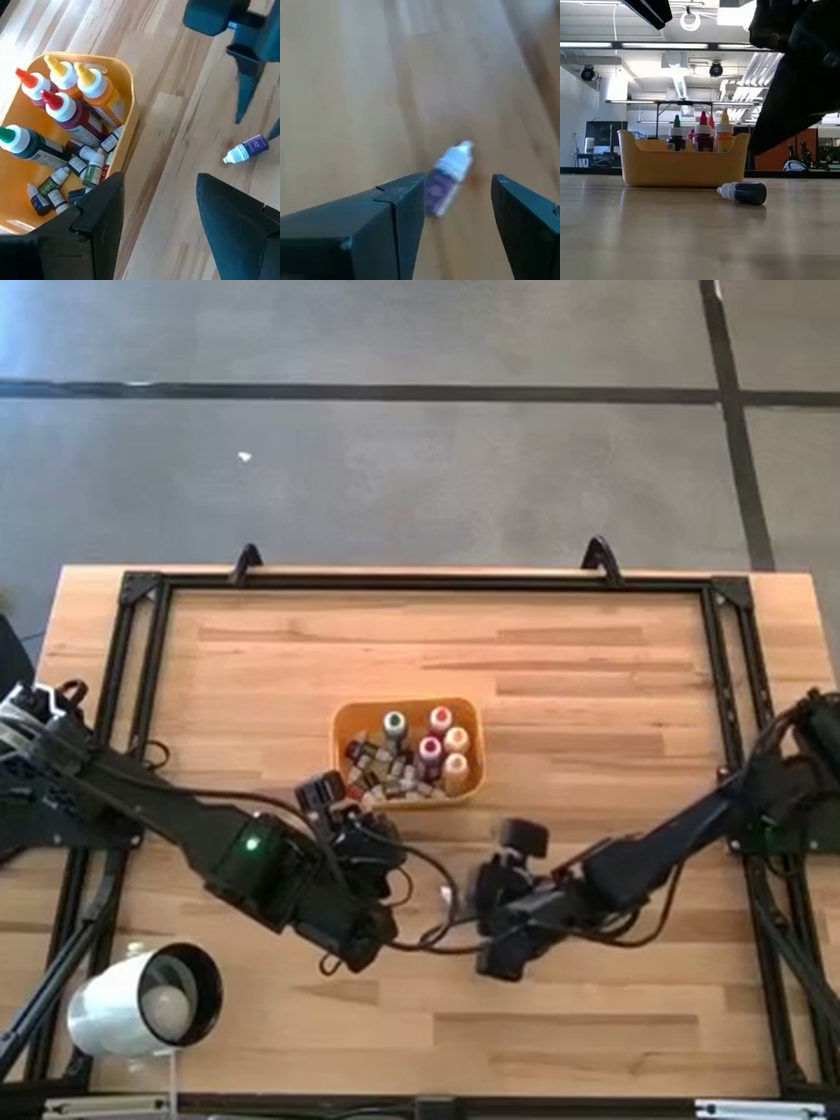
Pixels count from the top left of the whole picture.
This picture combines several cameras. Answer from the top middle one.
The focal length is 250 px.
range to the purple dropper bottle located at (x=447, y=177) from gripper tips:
0.035 meters
